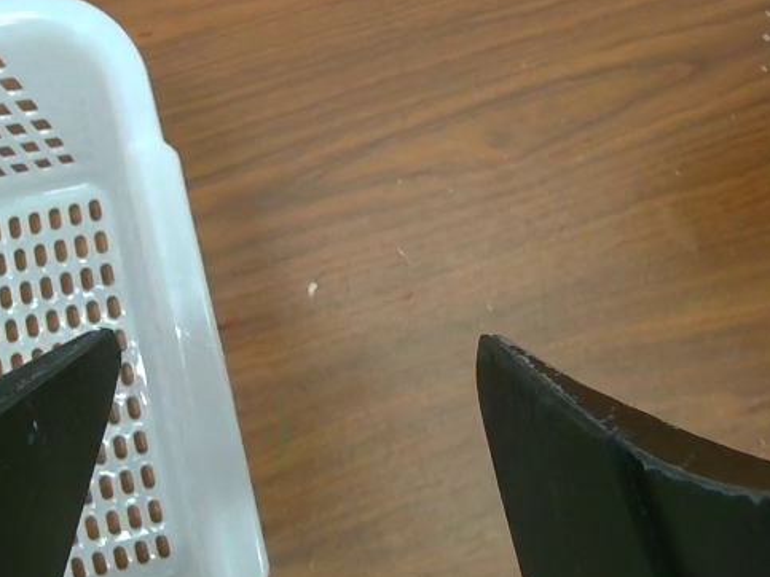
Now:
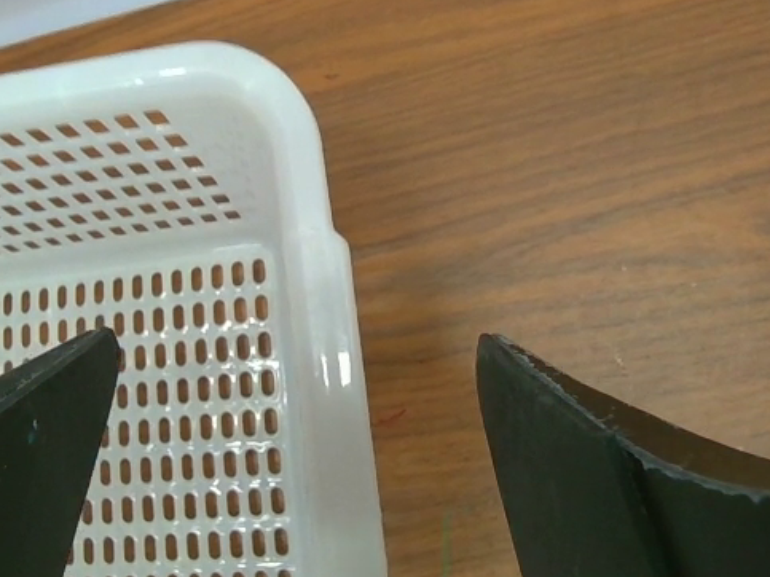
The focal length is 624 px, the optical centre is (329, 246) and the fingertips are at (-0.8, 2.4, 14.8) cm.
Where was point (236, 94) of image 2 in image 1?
[69, 37]
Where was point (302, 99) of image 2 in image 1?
[129, 41]
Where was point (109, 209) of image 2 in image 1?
out of view
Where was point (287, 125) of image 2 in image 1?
[118, 63]
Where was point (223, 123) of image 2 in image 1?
[57, 66]
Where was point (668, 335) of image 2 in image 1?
[435, 229]
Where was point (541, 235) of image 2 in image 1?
[334, 160]
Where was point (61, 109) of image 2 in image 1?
out of view
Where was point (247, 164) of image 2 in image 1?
[80, 106]
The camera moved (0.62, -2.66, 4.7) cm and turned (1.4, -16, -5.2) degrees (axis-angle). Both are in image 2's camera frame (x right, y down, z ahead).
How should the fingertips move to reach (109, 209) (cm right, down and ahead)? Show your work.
In image 1: out of view, so can't triangulate
Depth by eye ≈ 25.0 cm
Right of the camera = (x - centre x) * depth / focal length = (109 - 329) * 25.0 / 624 = -8.8 cm
Down from the camera = (y - centre y) * depth / focal length = (209 - 246) * 25.0 / 624 = -1.5 cm
From the fingertips = (right, down, depth) - fingertips = (-8.8, -1.5, 25.0) - (-0.8, 2.4, 14.8) = (-8.0, -3.9, 10.2) cm
If I closed now, would that point be between the fingertips? no
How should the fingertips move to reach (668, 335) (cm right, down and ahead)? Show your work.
In image 1: (435, 229)
Lens distortion: small
Corrected for the turn = (435, 229) rotated by (-1.4, 16, 5.2) degrees = (629, 262)
Shift in y = 262 - 335 = -73 px
Pixels from centre = 262 - 246 = 16 px
Depth = (focal length * move down - pixels from centre * move ahead) / shift = (624 * (-2.66) - 16 * 4.7) / (-73) = (-1659.84 - 75.2) / (-73) = -1735.04 / (-73) = 23.8 cm
Right of the camera ≈ 13.1 cm
Down from the camera ≈ 3.5 cm
From the fingertips = (right, down, depth) - fingertips = (13.1, 3.5, 23.8) - (-0.8, 2.4, 14.8) = (13.9, 1.1, 9.0) cm
If I closed now, would that point be between the fingertips? no
